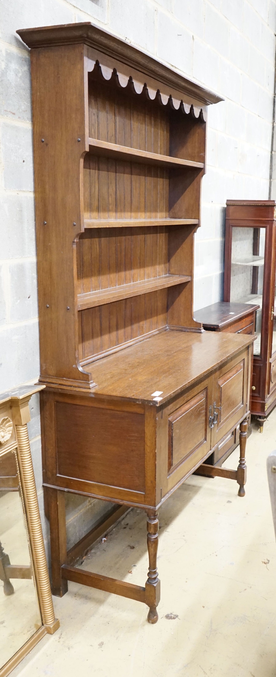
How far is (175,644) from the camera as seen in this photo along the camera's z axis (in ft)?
6.80

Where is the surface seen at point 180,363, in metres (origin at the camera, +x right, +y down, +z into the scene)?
(0.18, 0.10, 2.41)

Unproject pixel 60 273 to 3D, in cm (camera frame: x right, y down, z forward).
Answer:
(-27, -23, 201)

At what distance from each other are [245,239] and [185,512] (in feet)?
6.72

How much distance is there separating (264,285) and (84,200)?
82.9 inches

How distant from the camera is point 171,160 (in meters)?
2.49

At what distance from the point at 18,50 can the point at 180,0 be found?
1682mm

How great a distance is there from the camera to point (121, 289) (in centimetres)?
246

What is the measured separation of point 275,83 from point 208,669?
15.9 ft

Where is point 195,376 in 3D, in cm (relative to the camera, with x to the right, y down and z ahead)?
(22, 15, 222)

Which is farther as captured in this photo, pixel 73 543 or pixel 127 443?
pixel 73 543

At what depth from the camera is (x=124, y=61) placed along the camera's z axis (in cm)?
199

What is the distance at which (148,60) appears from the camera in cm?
205

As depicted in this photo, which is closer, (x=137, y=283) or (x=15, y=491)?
(x=15, y=491)

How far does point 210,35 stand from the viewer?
3.66m

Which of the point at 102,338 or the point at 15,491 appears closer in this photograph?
the point at 15,491

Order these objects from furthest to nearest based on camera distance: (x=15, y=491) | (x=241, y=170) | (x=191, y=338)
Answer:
(x=241, y=170)
(x=191, y=338)
(x=15, y=491)

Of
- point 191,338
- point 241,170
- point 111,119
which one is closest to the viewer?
point 111,119

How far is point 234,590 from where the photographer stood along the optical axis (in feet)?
7.80

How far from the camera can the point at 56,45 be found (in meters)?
1.85

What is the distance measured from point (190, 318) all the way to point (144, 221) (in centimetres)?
82

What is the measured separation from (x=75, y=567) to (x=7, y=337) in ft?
3.23

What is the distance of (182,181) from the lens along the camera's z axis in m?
2.96
